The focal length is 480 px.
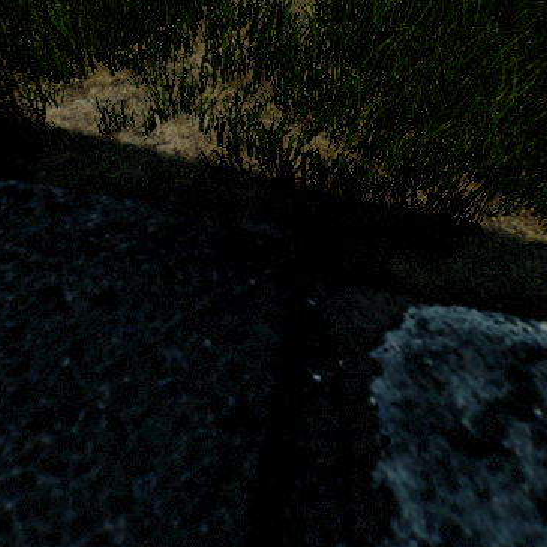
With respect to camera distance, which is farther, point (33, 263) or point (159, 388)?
point (33, 263)

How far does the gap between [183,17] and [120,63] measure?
28.0 inches

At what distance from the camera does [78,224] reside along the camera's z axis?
96.4 inches

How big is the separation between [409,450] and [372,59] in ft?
10.2

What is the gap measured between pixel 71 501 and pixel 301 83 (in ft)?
10.4

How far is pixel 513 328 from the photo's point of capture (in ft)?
9.19

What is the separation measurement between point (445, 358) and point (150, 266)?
1.61m

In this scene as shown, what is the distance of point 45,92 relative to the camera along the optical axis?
11.9ft

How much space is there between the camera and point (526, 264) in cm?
327

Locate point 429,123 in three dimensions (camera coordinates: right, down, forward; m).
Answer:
(1.16, -1.13, 3.46)

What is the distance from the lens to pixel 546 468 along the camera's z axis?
2277 mm

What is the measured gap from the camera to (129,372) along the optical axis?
6.85 feet

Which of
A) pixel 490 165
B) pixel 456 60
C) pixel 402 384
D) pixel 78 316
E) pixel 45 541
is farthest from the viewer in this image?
pixel 456 60

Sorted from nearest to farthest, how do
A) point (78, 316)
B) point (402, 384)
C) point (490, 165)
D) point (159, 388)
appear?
point (159, 388) → point (78, 316) → point (402, 384) → point (490, 165)

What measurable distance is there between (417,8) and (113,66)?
115 inches

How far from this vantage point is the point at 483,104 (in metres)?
3.73

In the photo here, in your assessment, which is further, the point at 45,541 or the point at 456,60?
the point at 456,60

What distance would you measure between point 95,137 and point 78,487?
2.70 meters

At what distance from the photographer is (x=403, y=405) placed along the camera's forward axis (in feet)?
7.95

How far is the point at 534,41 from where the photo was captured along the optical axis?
418 centimetres

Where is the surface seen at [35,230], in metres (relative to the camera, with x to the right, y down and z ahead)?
(-1.21, -0.24, 2.42)

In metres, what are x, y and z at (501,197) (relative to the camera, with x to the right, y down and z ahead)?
(1.70, -0.59, 3.56)

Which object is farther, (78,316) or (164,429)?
(78,316)
